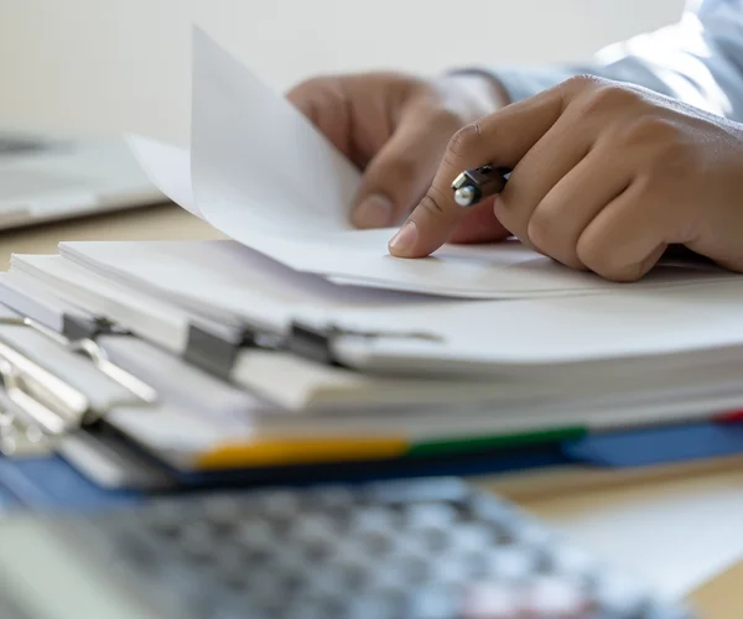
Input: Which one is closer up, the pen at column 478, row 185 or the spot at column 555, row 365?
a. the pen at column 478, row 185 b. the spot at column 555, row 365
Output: b.
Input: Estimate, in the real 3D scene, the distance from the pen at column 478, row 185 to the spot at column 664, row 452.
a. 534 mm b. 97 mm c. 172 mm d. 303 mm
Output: c.
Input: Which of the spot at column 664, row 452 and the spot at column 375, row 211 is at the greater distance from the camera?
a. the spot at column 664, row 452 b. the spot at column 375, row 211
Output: b.
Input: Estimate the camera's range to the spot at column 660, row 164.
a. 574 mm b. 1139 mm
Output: a.
